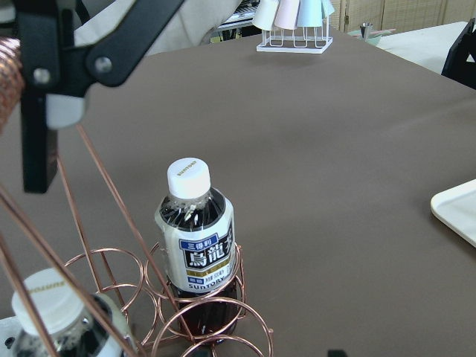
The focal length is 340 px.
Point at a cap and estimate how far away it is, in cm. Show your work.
Location: (189, 174)
Edges: (168, 181), (209, 175)
Span in the image = √((209 − 168)² + (181 − 175)²) = 41 px
Actual span ≈ 2.9 cm
Depth = focal length × actual span / span in the image = 340 × 2.9 / 41 = 24.0 cm
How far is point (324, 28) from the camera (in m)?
1.20
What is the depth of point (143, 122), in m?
0.82
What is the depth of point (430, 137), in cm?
63.3
